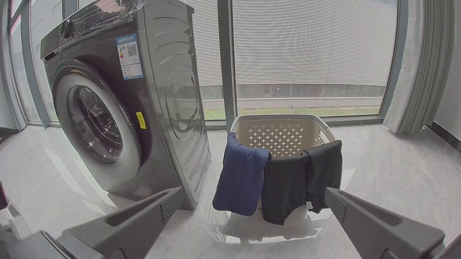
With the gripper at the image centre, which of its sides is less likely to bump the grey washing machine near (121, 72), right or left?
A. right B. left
A. right
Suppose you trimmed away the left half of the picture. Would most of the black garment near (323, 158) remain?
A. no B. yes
B. yes
